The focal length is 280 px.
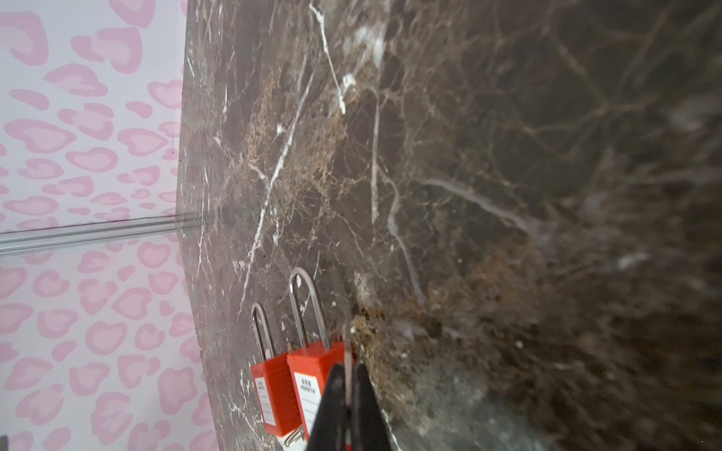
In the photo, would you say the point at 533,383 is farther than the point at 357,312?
No

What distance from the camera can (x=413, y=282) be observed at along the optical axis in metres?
0.10

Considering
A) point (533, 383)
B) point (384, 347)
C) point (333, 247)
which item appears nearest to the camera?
point (533, 383)

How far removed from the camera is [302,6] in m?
0.14

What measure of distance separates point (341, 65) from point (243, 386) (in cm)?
35.2

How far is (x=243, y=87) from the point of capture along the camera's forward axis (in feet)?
0.69

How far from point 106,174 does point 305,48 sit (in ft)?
2.03

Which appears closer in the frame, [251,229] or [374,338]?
[374,338]

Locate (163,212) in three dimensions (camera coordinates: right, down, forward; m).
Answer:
(-0.516, -0.033, 0.710)

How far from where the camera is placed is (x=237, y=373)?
35.2 cm

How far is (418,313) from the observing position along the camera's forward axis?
105mm

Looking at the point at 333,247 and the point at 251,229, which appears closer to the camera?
the point at 333,247

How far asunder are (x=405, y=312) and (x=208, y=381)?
0.62 metres

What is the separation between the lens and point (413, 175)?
0.10 metres

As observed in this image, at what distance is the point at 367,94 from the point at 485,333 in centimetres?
8.8

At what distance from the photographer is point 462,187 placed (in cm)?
8.5

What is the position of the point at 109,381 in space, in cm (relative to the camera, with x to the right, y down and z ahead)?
(-53.2, 30.8, 57.4)

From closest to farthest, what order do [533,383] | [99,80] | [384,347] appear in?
[533,383] < [384,347] < [99,80]

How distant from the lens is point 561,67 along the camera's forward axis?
6.4 centimetres

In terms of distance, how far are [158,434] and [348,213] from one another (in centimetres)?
74.9

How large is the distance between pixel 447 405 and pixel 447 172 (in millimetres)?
75

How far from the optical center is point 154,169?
22.52 inches

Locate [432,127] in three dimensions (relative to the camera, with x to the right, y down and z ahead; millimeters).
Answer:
(22, -29, 90)
